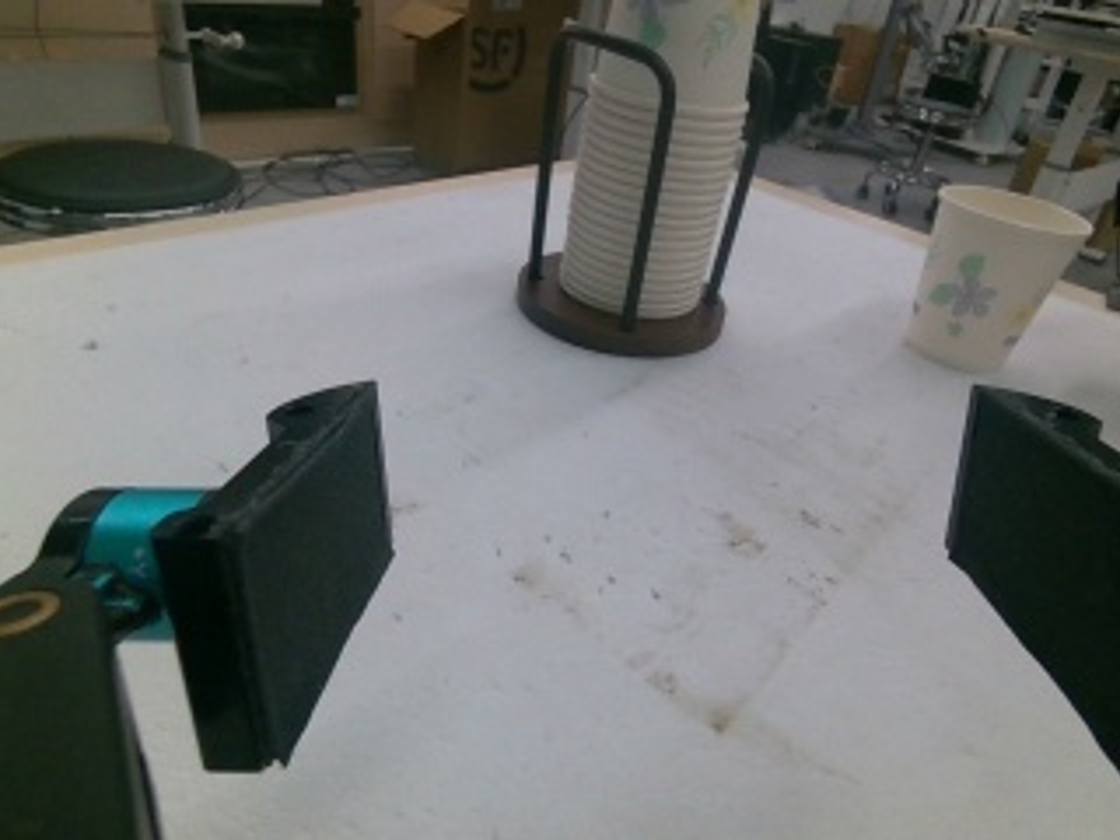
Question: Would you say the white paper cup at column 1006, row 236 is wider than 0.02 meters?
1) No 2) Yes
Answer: 2

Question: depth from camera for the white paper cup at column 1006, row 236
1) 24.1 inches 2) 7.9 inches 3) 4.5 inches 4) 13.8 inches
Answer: 4

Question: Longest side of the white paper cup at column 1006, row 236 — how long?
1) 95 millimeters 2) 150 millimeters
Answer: 1

